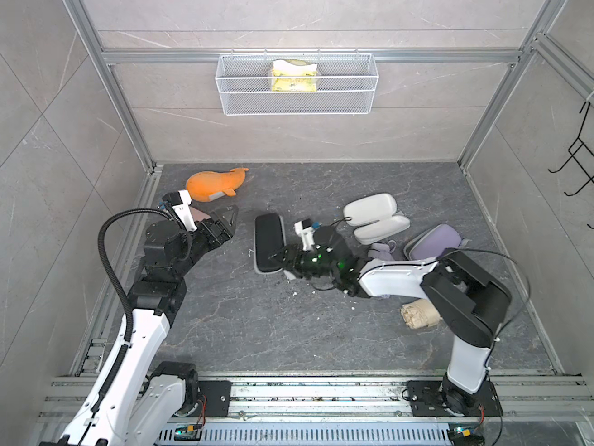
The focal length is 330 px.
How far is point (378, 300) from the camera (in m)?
0.903
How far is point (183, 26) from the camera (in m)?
0.889
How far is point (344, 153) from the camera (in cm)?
124.8
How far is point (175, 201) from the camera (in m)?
0.668
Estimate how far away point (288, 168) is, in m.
1.221
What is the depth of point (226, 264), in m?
0.980
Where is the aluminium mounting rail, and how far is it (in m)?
(520, 399), 0.767 m
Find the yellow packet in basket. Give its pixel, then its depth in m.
(288, 75), 0.888 m
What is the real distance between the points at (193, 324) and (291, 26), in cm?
83.3
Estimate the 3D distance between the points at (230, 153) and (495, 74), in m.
0.904
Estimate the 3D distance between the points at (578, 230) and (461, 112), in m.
0.484
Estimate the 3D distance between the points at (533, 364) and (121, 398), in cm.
90.5
